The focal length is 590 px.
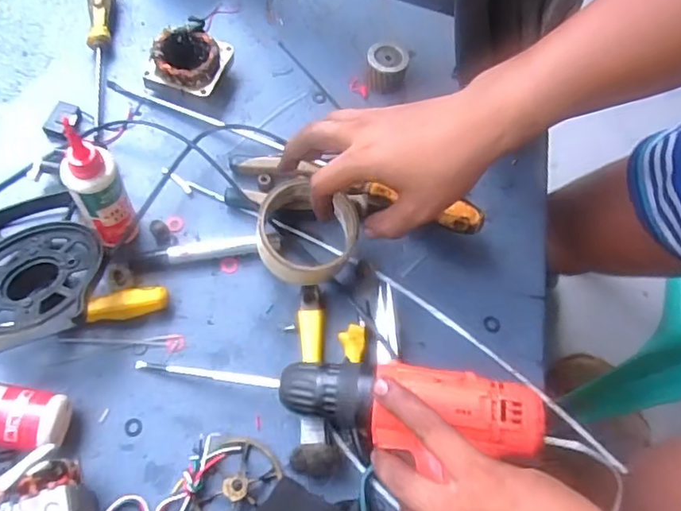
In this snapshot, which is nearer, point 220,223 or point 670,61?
point 670,61

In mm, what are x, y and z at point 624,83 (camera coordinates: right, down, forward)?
(174, -109, 374)

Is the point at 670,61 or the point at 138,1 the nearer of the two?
the point at 670,61

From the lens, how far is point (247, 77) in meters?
0.62

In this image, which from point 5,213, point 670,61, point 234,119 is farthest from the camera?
point 234,119

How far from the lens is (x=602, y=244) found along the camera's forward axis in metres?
0.74

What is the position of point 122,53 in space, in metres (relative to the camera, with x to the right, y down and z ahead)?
(-0.245, -0.226, 0.618)

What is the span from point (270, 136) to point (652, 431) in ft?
3.32

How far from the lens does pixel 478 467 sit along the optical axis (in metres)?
0.38

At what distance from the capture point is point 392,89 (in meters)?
0.61

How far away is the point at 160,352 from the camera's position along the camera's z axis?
0.49m

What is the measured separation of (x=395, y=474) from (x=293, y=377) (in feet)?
0.33

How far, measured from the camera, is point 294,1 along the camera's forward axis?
2.236 feet

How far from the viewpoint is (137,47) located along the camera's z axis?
2.048 feet

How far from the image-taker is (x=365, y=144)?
0.42 meters

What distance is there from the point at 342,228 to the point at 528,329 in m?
0.18

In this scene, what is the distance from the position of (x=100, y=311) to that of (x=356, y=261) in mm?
224

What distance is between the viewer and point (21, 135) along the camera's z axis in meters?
0.56

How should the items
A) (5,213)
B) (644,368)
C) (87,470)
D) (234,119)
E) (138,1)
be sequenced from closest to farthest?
(87,470) → (5,213) → (234,119) → (138,1) → (644,368)

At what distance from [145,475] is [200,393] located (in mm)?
71

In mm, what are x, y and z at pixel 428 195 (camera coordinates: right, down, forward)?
(60, -43, 414)

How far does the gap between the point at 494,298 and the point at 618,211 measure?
0.27 metres

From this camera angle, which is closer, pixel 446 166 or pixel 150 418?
pixel 446 166
